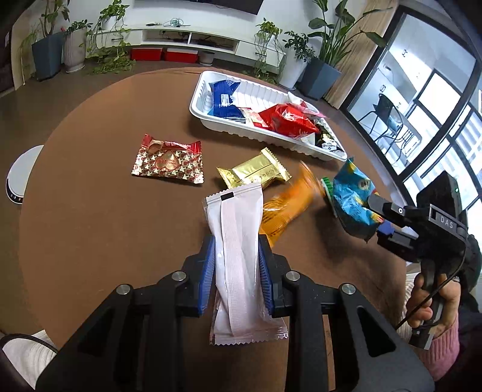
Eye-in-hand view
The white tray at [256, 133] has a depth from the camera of 24.5 cm.
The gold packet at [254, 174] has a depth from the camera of 18.9 cm.
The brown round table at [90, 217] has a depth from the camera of 12.8 cm.
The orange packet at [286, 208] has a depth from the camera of 17.4 cm.
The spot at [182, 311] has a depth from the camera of 6.1 cm.
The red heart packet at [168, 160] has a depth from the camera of 17.3 cm.
